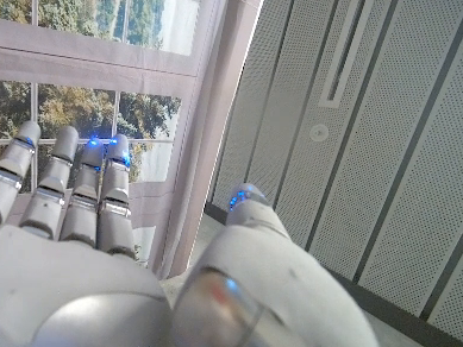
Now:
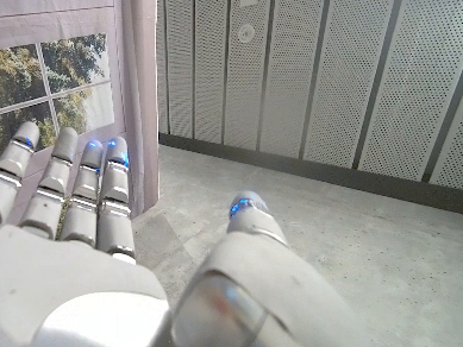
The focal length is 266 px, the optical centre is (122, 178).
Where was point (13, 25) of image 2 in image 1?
[102, 71]
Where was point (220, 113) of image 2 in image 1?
[272, 202]
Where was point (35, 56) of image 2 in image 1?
[112, 101]
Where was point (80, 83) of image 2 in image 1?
[144, 136]
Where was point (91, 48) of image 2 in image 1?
[164, 107]
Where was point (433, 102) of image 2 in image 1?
out of view
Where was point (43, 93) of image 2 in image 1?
[108, 135]
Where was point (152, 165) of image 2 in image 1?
[190, 233]
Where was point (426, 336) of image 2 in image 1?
out of view
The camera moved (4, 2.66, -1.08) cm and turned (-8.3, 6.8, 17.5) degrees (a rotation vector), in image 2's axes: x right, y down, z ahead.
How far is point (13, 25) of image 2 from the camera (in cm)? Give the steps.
Same point in image 1: (102, 71)
Lens distortion: small, but non-square pixels can throw off triangulation
Estimated depth ~ 56.3 cm
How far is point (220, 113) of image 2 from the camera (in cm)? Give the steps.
Same point in image 1: (272, 202)
Lens distortion: small, but non-square pixels can throw off triangulation
Estimated depth ~ 141.8 cm
